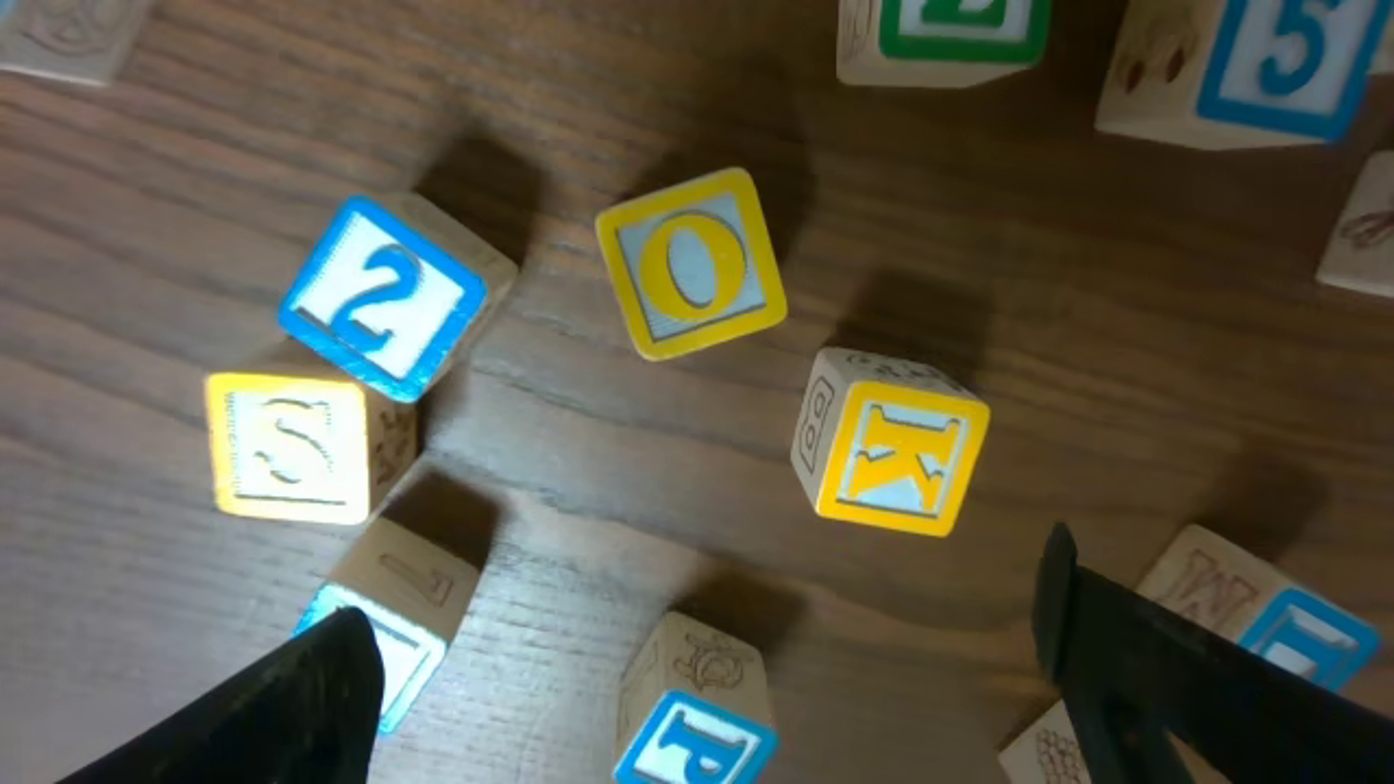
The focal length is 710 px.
**Question:** Image question: is the block @ (685, 238) up or down from the cube @ (894, 421)?
**Answer:** up

**Question:** With fingers that open to 2 inches, is the block @ (685, 238) narrow enough for the gripper to close around it? (Y/N)
**Answer:** Y

